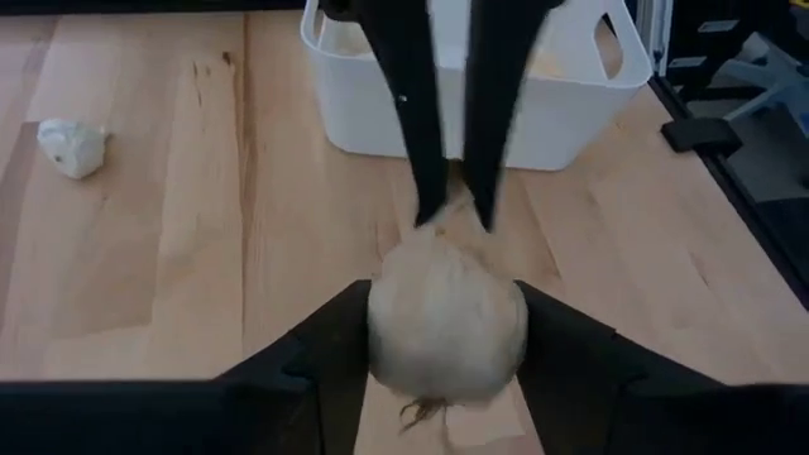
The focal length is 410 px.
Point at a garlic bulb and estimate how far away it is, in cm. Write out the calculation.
Pixel: (448, 311)
Edge pixels: (400, 244), (482, 402)
Size in pixels = sqrt((482 - 400)^2 + (402 - 244)^2) = 178 px
True size: about 4.0 cm
Depth = focal length * true size / size in pixels = 410 * 4.0 / 178 = 9.2 cm
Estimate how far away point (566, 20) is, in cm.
30.4
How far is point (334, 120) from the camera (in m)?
0.25
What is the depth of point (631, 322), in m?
0.24
